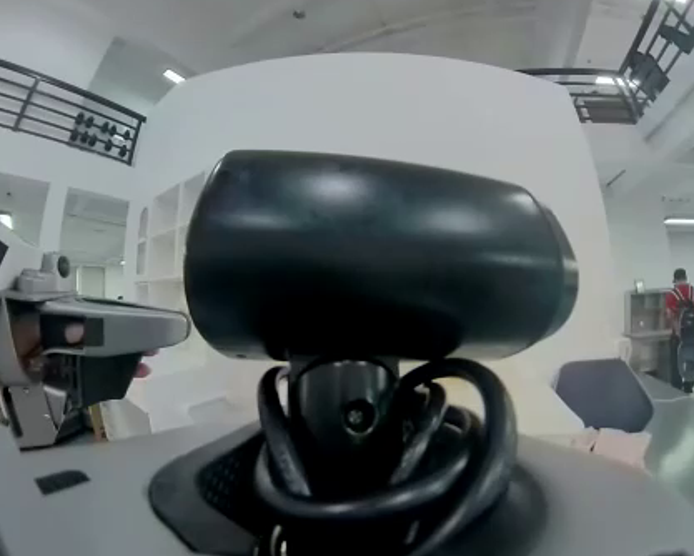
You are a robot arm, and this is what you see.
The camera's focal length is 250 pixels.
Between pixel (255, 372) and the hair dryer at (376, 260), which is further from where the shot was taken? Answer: The farther one is pixel (255, 372).
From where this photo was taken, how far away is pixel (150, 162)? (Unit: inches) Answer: 88.4 inches, roughly.
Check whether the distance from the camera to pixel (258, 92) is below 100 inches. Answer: yes
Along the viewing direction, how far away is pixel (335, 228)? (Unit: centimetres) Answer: I'd say 7.2 centimetres.
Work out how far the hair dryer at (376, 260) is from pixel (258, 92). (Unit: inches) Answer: Roughly 81.3 inches in a straight line.
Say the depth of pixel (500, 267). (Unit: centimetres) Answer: It's about 7.5 centimetres away.
